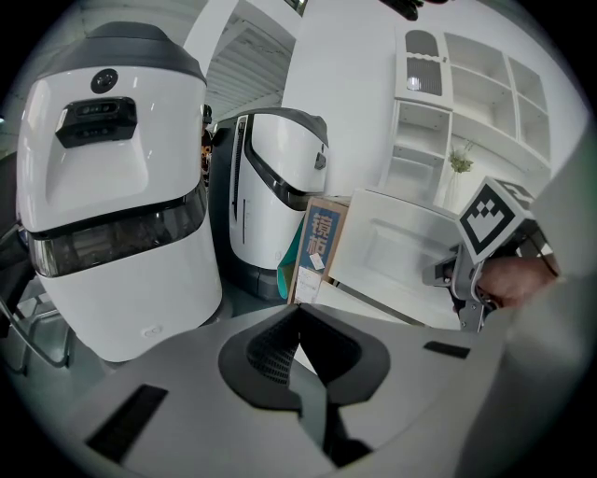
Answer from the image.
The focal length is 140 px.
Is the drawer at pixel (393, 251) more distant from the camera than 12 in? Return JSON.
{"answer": false}
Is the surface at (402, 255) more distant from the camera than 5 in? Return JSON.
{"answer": true}
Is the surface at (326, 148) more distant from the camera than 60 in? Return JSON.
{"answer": false}
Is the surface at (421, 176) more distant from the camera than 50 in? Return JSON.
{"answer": false}
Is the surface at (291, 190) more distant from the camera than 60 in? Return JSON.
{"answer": false}
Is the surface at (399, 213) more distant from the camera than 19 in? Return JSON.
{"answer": false}
